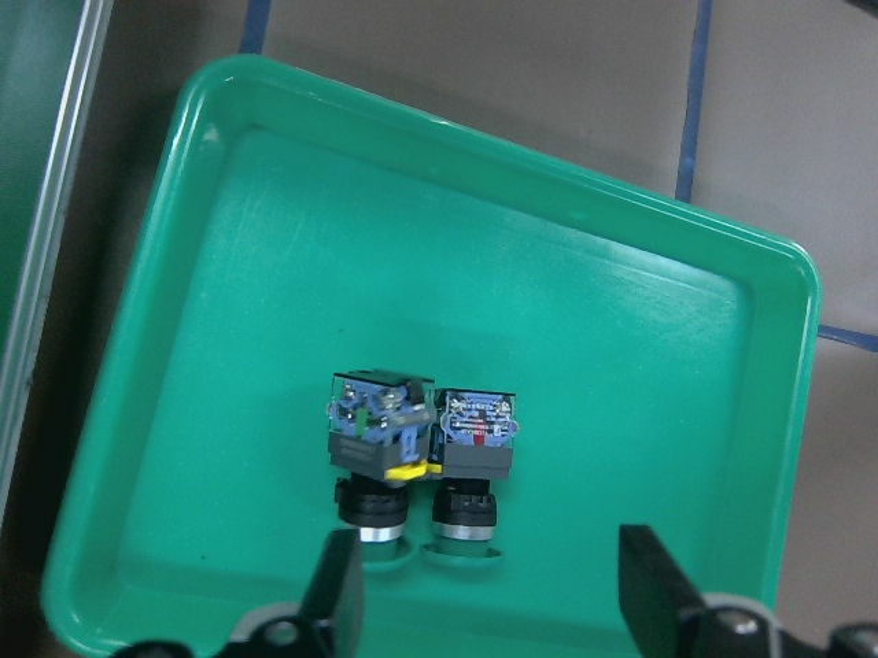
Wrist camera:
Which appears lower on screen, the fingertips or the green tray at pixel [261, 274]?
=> The fingertips.
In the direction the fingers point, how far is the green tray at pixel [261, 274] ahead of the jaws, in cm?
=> Approx. 14 cm.
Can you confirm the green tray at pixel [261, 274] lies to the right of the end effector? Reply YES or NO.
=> NO
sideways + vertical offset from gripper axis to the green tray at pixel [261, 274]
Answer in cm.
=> Left: 9 cm; up: 7 cm.
